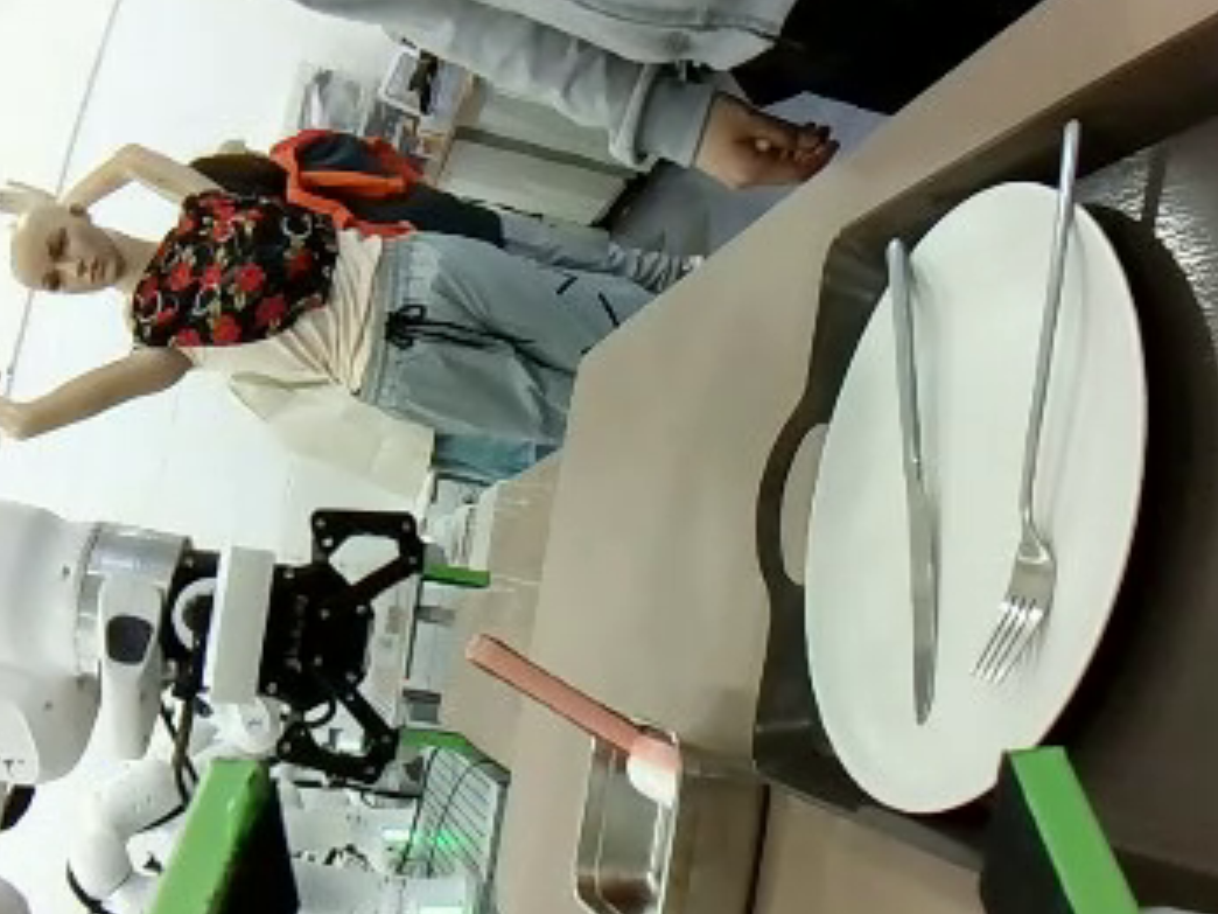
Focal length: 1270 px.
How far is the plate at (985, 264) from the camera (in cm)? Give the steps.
Real span ≈ 25.2 cm
Edge pixels: (919, 809), (1033, 186)
Span in pixels = √((1033 - 919)² + (809 - 186)²) = 633 px
Depth = focal length · real span / span in pixels = 1270 · 25.2 / 633 = 50.6 cm
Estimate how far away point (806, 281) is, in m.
0.77
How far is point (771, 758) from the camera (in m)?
0.62
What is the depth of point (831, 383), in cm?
64.9
